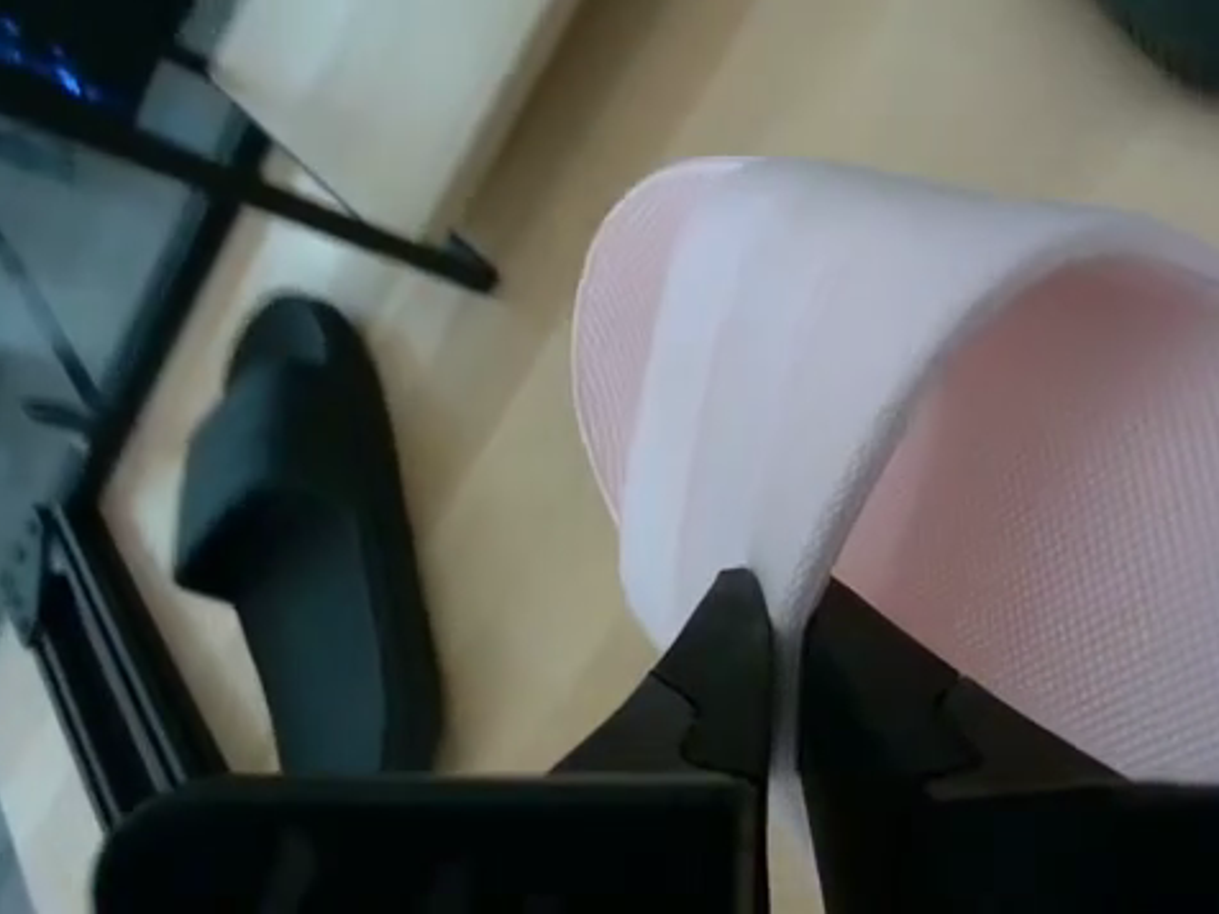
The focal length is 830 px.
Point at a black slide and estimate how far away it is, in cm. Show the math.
Position in the image: (293, 521)
Edges: (178, 567), (409, 523)
Size in the image = √((409 − 178)² + (567 − 523)²) = 235 px
True size ≈ 9.5 cm
Depth = focal length × true size ÷ size in the image = 830 × 9.5 ÷ 235 = 33.6 cm
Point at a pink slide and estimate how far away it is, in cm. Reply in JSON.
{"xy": [964, 400], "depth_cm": 14.5}
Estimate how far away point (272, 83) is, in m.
0.370
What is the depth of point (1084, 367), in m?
0.137
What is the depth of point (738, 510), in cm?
11.2
